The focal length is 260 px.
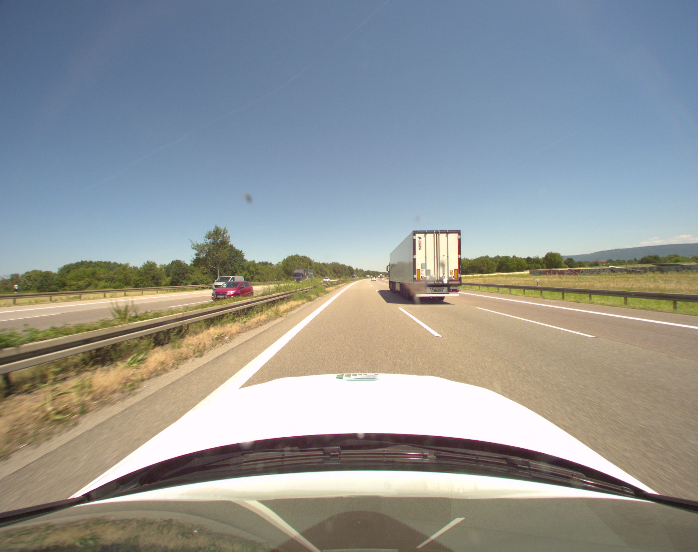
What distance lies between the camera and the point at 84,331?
14.1ft

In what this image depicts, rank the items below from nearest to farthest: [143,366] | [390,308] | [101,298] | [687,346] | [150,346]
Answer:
1. [143,366]
2. [150,346]
3. [687,346]
4. [390,308]
5. [101,298]

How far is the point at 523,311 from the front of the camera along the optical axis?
36.1 feet

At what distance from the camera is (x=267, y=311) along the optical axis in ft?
35.6

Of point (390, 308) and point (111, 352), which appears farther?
point (390, 308)

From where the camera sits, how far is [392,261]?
1005 inches

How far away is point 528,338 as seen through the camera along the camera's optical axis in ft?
20.7

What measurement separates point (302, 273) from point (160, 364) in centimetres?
6994

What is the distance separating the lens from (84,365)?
4310 millimetres

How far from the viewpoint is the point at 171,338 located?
6017mm

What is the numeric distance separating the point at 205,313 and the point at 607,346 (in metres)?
9.66

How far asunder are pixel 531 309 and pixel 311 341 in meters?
10.5

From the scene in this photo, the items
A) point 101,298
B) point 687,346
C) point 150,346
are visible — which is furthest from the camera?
point 101,298

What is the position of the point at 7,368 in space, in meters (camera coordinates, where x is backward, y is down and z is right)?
(-3.15, 1.12, -4.18)

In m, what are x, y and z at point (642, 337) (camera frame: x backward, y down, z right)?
(-6.29, 1.51, 6.97)

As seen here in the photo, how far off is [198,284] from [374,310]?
38.2 meters

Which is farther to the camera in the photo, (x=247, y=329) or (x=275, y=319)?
(x=275, y=319)

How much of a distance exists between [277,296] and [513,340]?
11070 millimetres

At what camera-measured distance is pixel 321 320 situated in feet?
31.0

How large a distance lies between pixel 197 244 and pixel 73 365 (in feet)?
155

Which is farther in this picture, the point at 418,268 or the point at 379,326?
the point at 418,268

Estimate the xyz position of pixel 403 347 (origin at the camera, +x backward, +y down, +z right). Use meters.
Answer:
(-5.55, 1.53, 1.06)

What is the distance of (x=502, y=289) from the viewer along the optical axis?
28262 millimetres
